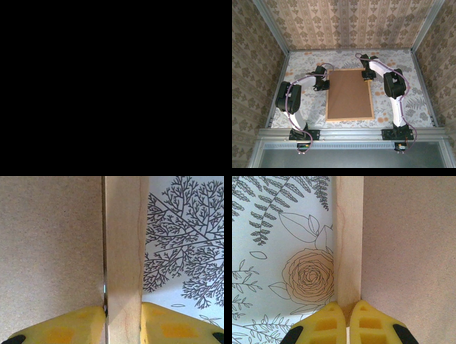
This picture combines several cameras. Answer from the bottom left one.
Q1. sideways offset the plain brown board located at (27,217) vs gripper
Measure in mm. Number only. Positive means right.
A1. -36

